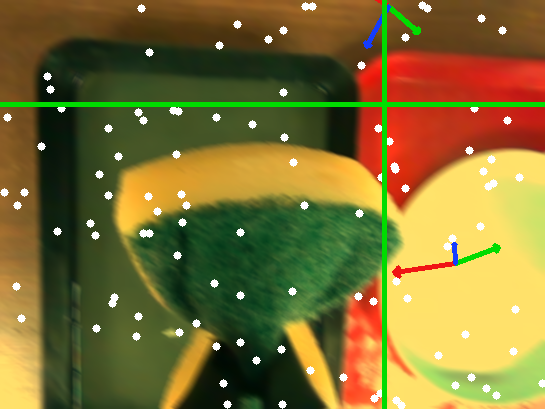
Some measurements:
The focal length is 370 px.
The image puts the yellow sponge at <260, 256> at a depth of 0.07 metres.
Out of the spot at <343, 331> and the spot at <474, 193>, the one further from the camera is the spot at <474, 193>.
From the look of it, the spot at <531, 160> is 0.28 metres from the camera.
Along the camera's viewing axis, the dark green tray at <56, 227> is 0.22 metres out.
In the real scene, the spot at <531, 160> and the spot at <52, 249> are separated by 0.34 metres, point to point.
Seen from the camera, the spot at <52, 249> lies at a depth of 0.22 metres.
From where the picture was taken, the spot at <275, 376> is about 0.06 metres away.
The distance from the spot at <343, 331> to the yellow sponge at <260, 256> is 0.19 metres.
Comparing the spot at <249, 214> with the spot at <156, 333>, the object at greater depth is the spot at <156, 333>.
